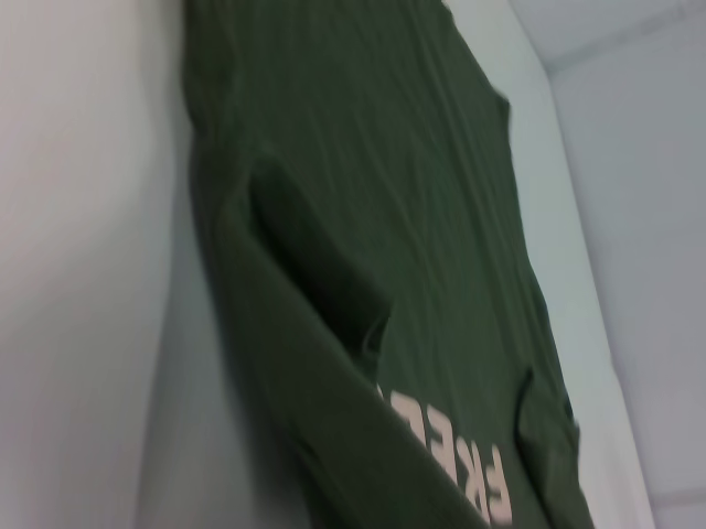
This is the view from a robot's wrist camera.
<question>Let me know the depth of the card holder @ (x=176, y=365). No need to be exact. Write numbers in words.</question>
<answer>not in view</answer>
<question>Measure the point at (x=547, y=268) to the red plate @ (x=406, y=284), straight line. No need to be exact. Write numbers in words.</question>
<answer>not visible</answer>
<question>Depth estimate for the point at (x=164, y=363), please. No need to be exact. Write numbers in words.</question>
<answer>two hundred twenty millimetres</answer>
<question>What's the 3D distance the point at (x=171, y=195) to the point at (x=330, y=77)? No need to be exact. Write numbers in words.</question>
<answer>one hundred eighty-two millimetres</answer>
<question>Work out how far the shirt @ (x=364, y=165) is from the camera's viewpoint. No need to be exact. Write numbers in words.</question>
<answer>four hundred two millimetres</answer>
